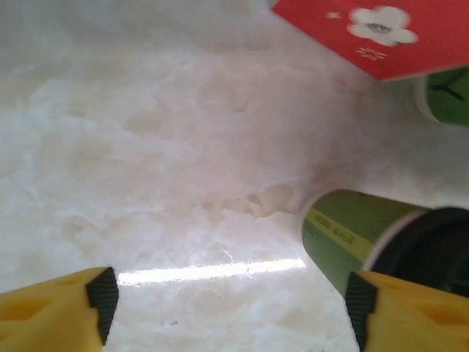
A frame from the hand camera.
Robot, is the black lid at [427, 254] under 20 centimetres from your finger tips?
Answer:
Yes.
